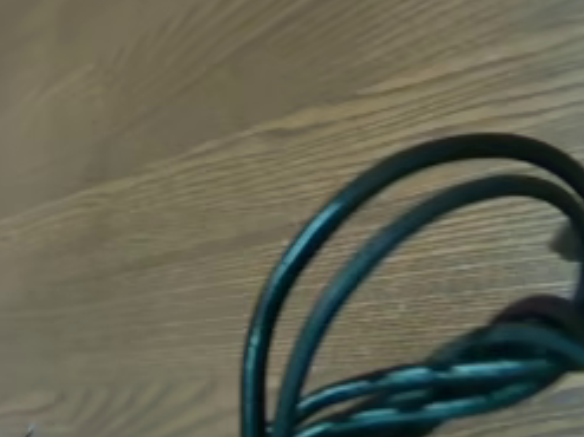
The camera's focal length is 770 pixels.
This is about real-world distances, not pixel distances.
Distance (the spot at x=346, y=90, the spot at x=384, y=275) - 12.0 cm
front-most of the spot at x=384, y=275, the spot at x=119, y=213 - The spot at x=384, y=275
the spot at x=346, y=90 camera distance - 46.8 cm
